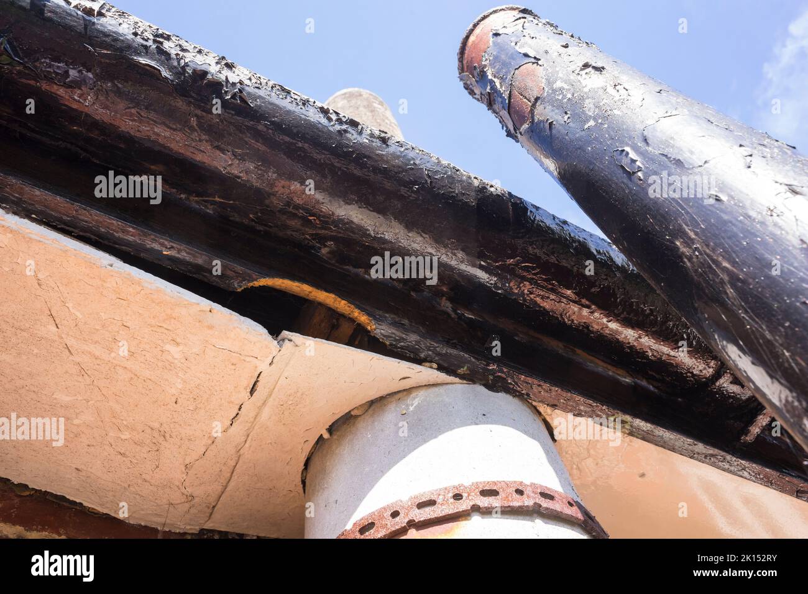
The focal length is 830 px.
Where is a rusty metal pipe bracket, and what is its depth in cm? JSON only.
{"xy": [468, 504], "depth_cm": 33.9}
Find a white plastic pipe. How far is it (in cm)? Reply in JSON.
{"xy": [436, 462], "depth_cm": 36.4}
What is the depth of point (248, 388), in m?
0.386
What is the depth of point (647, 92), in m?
0.327
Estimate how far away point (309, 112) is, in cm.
35.9
